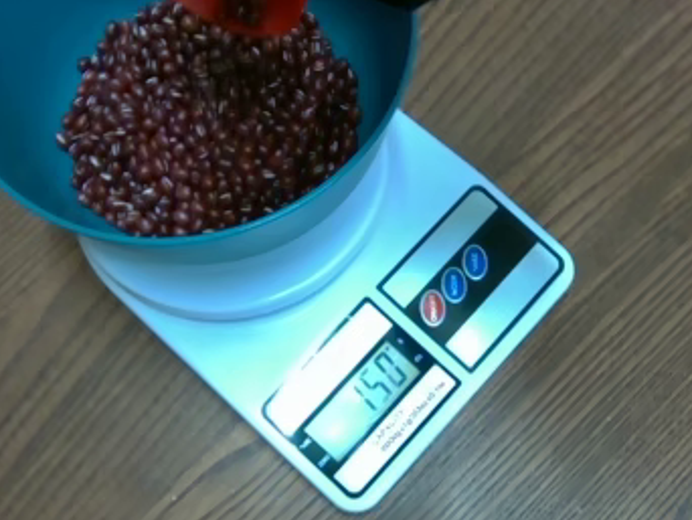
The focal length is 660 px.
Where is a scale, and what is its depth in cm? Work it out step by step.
Pixel: (349, 332)
Opposite edges: (214, 387), (445, 146)
Size in the image = √((445 - 214)² + (387 - 146)²) = 334 px
Actual size ≈ 15.0 cm
Depth = focal length × actual size / size in the image = 660 × 15.0 / 334 = 29.6 cm
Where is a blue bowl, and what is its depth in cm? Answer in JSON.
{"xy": [25, 25], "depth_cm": 25.9}
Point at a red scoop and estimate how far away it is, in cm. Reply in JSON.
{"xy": [249, 15], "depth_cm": 22.2}
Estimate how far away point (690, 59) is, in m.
0.336
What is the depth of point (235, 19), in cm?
22.6
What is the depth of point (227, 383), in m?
0.278
